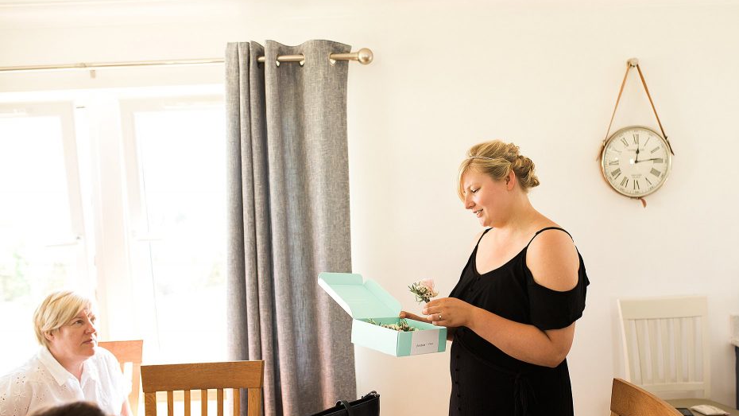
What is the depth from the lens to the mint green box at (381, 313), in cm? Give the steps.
Edge pixels: (320, 272), (443, 352)
Real size across the view ~ 45.3 cm
Size in pixels = sqrt((443 - 320)**2 + (352 - 272)**2) = 147 px
Focal length ~ 600 px
Depth = focal length * real size / size in pixels = 600 * 45.3 / 147 = 184.9 cm
